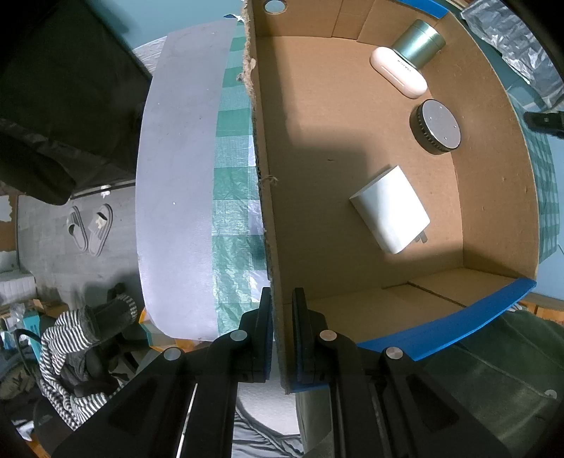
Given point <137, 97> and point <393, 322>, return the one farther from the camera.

Point <137, 97>.

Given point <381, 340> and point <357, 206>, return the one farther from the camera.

Point <357, 206>.

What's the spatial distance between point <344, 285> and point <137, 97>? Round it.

38 inches.

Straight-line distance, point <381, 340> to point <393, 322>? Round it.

1 inch.

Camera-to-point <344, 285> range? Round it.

7 inches.

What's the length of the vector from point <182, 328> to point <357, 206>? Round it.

8 inches.

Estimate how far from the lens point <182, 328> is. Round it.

7 inches.

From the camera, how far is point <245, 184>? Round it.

7 inches.

